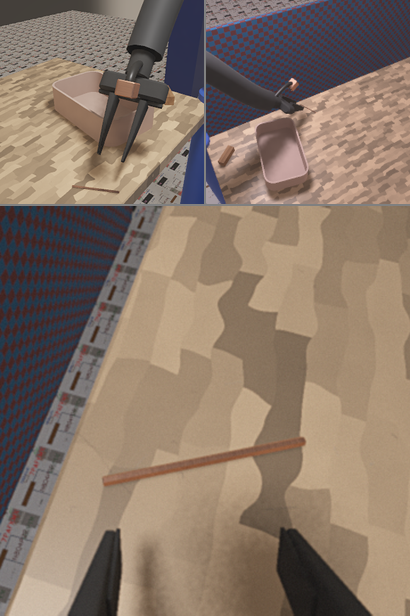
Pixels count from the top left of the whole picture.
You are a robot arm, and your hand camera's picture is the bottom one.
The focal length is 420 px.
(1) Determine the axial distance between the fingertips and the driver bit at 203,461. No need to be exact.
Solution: Looks like 5 cm.
